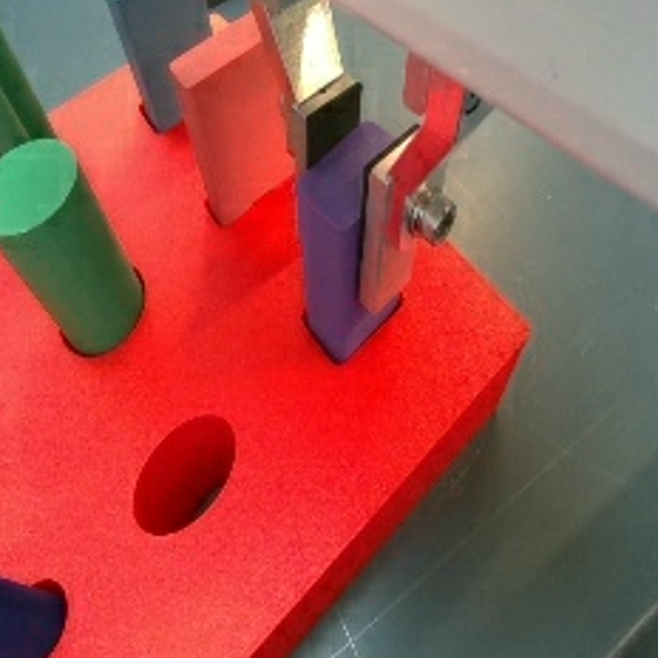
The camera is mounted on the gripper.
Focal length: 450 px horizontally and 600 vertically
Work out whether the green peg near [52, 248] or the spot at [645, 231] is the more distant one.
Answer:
the spot at [645, 231]
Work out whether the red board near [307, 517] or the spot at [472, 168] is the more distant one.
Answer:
the spot at [472, 168]
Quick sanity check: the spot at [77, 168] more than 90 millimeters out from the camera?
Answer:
yes
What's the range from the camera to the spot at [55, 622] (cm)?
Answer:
12.9 centimeters
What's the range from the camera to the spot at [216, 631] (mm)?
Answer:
129 millimeters
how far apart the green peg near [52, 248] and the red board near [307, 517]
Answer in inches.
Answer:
4.0 inches
